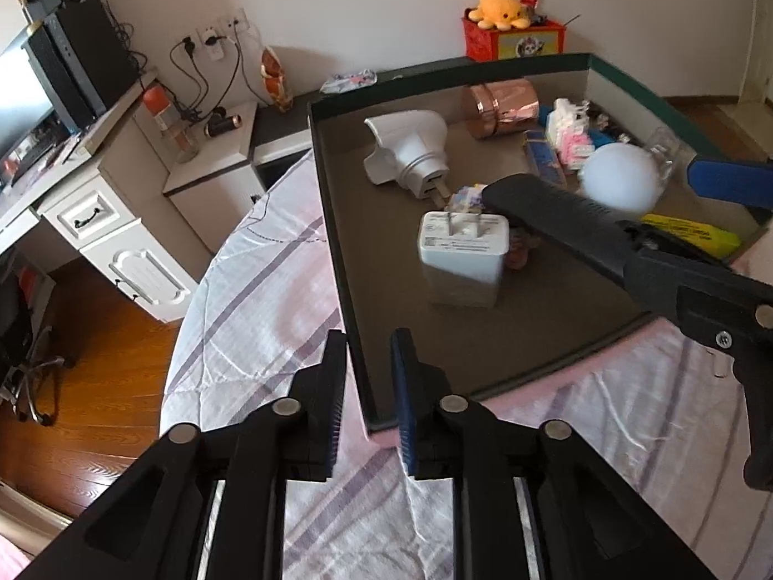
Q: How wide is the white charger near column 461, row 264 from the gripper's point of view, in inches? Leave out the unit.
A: 1.5
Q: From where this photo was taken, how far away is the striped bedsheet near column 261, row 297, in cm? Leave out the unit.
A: 21.0
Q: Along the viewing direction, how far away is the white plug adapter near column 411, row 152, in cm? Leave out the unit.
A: 20.9
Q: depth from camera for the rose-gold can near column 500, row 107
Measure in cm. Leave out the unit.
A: 22.9
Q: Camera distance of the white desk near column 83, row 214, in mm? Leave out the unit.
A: 680
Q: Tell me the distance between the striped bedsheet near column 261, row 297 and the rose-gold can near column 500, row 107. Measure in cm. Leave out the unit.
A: 21.9
